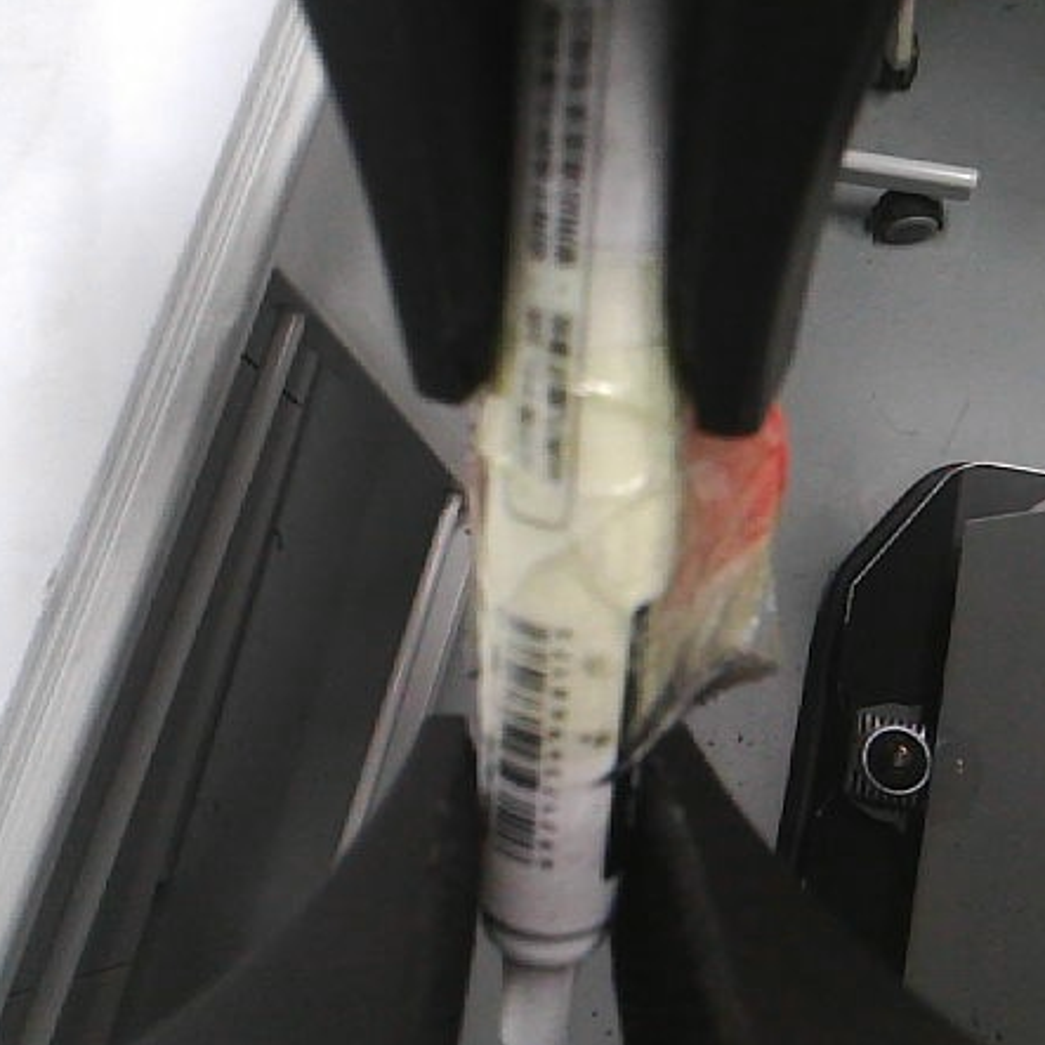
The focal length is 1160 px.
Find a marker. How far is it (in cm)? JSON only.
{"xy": [579, 439], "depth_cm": 8.5}
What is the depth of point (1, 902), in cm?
25.9
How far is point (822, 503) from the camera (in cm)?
110.0
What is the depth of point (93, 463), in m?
0.274
